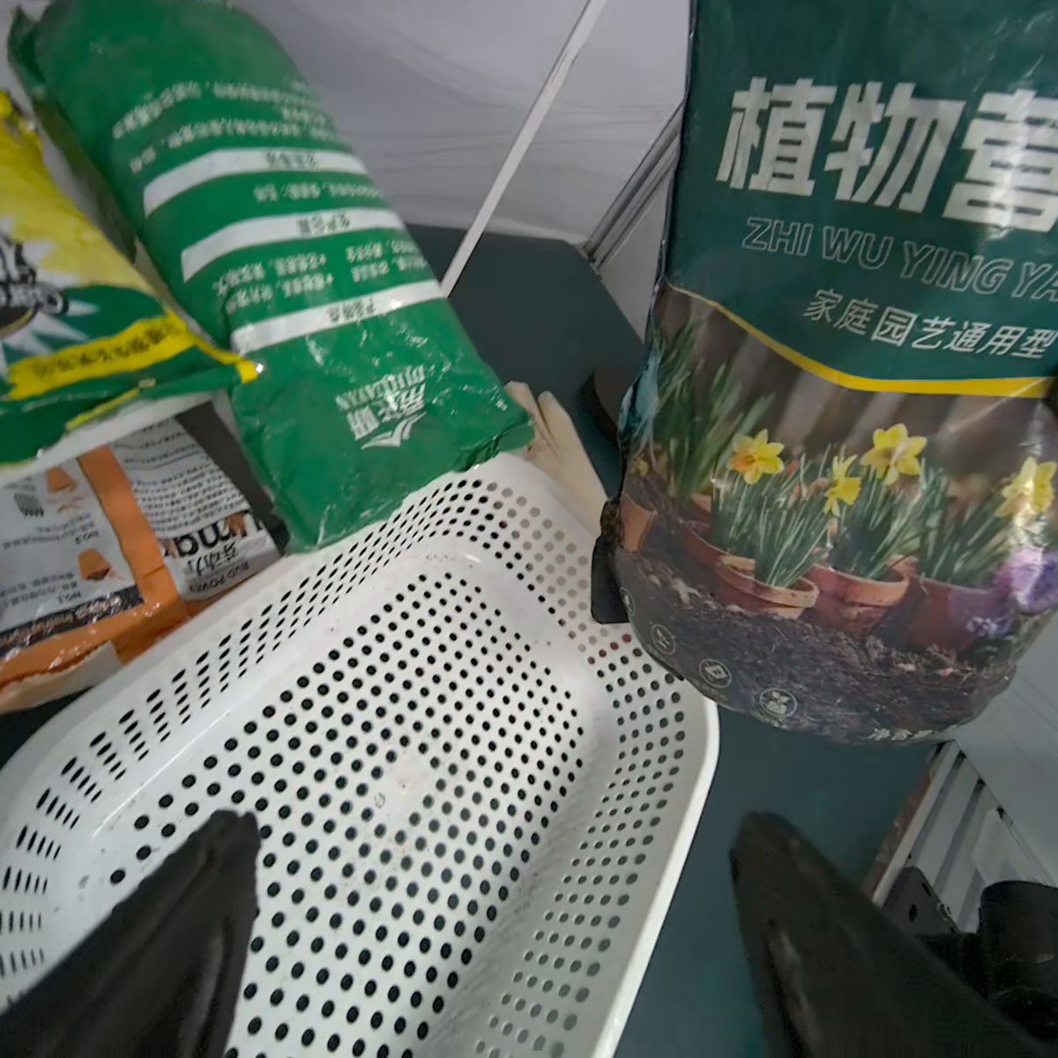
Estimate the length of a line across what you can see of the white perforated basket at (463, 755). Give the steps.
True size ≈ 33.4 cm
Edges: (14, 757), (715, 757)
Size in the image = 715 − 14 = 701 px
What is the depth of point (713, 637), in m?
0.25
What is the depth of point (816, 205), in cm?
18.3
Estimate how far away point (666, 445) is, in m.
0.23
